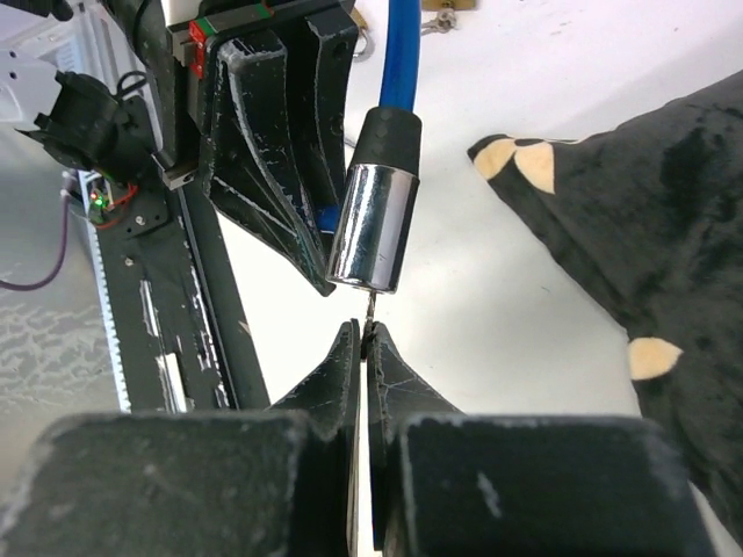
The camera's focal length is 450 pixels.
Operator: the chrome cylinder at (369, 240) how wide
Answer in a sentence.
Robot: I'd say 23 mm.
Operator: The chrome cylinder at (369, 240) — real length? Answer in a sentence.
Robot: It comes to about 39 mm.
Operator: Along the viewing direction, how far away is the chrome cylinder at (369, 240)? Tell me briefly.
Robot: Approximately 143 mm.
